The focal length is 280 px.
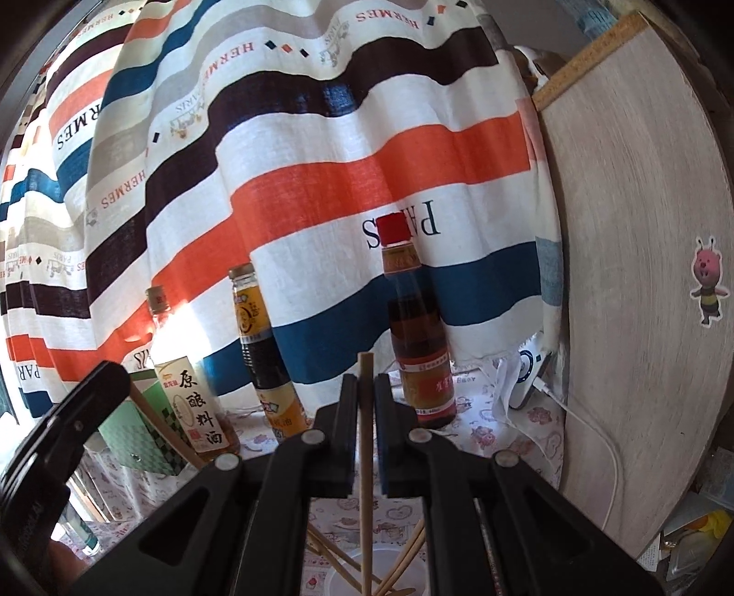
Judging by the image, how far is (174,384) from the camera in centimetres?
28.8

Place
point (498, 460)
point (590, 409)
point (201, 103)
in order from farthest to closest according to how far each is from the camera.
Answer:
1. point (201, 103)
2. point (590, 409)
3. point (498, 460)

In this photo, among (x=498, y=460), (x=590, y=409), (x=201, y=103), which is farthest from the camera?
(x=201, y=103)

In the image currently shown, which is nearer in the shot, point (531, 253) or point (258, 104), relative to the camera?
point (258, 104)

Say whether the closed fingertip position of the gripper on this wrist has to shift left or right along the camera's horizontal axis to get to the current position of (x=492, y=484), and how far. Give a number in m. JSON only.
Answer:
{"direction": "right", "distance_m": 0.034}

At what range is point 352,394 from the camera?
0.10 m

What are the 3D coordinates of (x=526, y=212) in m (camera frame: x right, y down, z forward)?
(0.164, -0.098, 0.238)

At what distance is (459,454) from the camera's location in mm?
70

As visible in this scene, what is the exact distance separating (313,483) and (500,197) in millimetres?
292

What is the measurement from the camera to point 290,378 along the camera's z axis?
290mm

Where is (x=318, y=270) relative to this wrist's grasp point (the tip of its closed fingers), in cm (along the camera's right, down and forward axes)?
(-4.4, -7.2, 12.5)

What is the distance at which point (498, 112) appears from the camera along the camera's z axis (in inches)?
8.19

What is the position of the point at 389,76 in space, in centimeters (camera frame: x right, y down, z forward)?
(2.5, -23.7, 21.1)

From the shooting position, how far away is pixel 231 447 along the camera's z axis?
32.4 cm

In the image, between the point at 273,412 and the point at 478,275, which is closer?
the point at 478,275

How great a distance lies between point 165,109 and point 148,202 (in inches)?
5.59

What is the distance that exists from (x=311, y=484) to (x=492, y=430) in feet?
0.93

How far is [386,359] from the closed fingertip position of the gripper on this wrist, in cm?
20.4

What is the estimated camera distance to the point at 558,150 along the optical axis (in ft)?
0.58

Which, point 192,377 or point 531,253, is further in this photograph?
point 192,377

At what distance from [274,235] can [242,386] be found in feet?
0.77

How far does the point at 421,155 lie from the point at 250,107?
17.7 cm

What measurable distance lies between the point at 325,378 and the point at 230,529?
22.0 cm

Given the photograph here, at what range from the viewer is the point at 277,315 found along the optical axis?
0.26 meters

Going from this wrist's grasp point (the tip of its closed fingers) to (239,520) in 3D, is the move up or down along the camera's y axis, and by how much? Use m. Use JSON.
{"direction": "down", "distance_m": 0.019}

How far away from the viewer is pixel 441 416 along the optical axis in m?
0.31

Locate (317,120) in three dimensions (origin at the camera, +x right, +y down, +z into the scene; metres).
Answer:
(-0.052, -0.208, 0.256)
